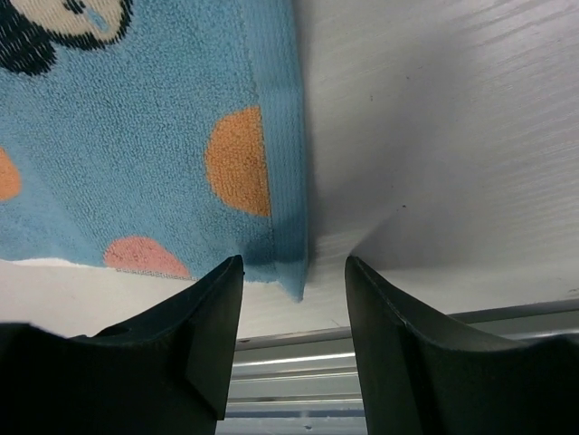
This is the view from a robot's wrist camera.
Between point (276, 315) and point (146, 137), how far is it? [inches] Reply in plain English.
The 3D distance between point (146, 137) and point (276, 315) comes to 4 inches.
Report the depth value at point (146, 137). [inches] Reply in plain English.
Along the camera's viewing axis, point (146, 137) is 5 inches out.
Tell me the distance between the camera and point (342, 83). [inches] Reply in plain English.
Point (342, 83) has a depth from the camera of 4 inches.
Point (544, 70) is it farther from camera than point (315, 394)? Yes or no?
no
the depth at point (276, 315)? [inches] Reply in plain English.
Point (276, 315) has a depth from the camera of 7 inches.
depth of point (276, 269)
[inches] Reply in plain English.
In camera coordinates, point (276, 269) has a depth of 6 inches.
